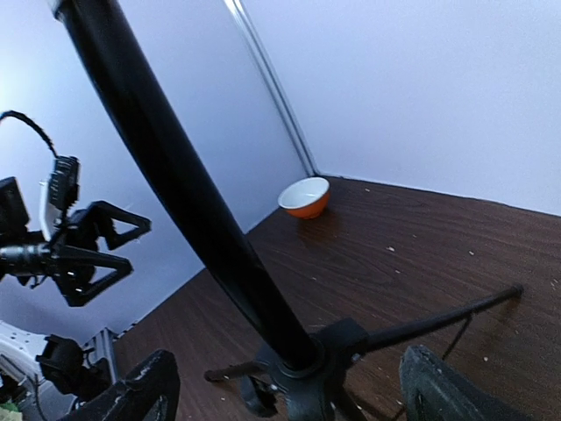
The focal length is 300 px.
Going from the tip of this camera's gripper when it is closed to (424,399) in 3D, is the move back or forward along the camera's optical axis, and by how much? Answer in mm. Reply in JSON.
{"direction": "back", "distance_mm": 20}

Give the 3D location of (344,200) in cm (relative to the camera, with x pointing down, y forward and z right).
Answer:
(-1.8, 67.3, 13.6)

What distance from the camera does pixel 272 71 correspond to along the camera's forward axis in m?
0.740

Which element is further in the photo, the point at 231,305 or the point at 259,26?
the point at 259,26

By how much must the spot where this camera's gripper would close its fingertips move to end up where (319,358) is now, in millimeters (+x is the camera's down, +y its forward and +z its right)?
(21, 46, 16)

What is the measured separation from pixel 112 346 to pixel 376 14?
87.0 cm

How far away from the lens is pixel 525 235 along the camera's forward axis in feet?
1.191

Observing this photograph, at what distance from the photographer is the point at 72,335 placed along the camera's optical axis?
22.27 inches

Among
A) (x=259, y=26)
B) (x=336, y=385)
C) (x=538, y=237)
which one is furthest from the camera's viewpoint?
(x=259, y=26)

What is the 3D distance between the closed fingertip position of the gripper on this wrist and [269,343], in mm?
39

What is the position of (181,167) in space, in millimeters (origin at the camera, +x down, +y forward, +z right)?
(-13, 90, -33)

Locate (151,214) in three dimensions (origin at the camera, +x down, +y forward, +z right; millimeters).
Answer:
(14, 650, -313)

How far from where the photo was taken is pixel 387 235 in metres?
0.515

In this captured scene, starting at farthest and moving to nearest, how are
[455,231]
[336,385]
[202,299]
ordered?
[202,299] > [455,231] > [336,385]

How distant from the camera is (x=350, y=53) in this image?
534 millimetres

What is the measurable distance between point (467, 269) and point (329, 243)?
0.268m

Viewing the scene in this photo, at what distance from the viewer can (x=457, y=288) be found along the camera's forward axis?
36.0cm

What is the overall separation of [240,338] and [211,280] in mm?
197

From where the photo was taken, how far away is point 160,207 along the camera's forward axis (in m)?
0.663

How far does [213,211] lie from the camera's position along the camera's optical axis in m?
0.099

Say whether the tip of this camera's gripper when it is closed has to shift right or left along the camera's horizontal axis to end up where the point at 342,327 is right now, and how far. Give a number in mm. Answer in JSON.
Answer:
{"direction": "right", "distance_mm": 30}

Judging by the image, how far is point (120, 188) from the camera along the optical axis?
59.9 cm

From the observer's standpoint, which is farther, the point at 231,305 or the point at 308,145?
the point at 308,145

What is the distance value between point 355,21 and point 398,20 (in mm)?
93

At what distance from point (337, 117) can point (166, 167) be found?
643 millimetres

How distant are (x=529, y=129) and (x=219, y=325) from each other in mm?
615

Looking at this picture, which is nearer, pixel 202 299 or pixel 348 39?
pixel 348 39
